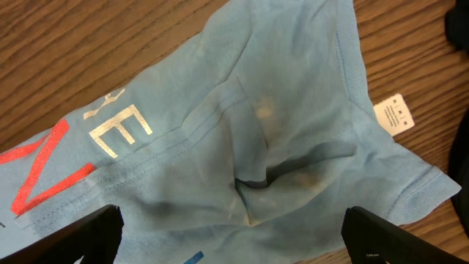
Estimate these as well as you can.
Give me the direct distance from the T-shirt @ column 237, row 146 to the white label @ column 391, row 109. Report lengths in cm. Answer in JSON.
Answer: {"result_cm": 11.5}
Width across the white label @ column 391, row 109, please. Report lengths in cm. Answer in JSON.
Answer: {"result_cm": 2.3}
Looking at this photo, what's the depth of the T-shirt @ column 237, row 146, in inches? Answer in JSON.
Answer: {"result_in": 6.2}
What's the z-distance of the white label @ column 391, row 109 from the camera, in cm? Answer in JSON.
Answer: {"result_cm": 17.0}
